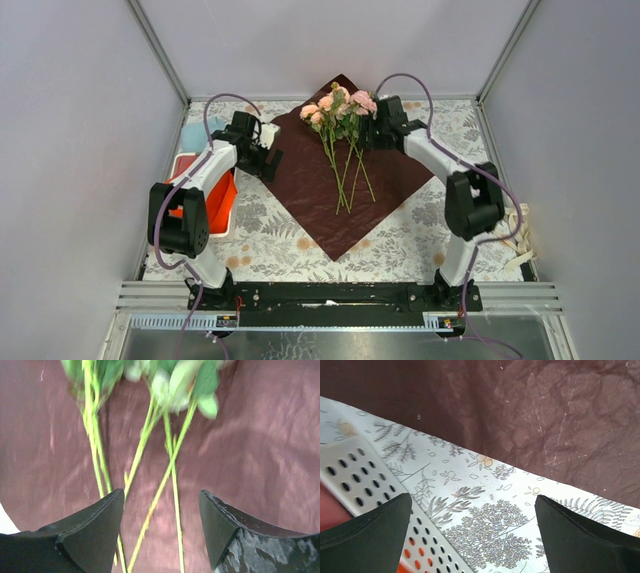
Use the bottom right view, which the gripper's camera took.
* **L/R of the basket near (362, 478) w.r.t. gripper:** left
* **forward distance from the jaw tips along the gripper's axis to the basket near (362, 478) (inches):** 1
